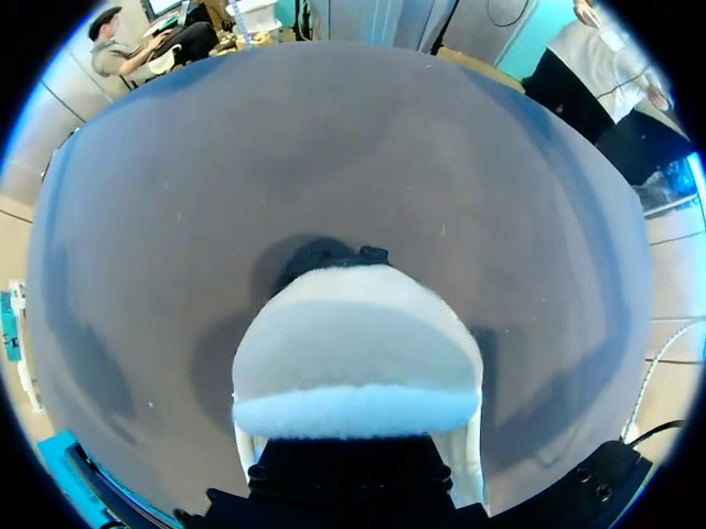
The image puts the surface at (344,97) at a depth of 160 mm.
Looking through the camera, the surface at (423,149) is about 158 mm away.
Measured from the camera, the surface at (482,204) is 156 mm away.
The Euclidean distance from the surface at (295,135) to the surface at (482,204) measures 154 mm.
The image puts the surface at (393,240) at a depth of 148 mm.
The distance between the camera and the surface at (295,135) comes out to 153 mm.
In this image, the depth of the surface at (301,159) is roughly 151 mm.
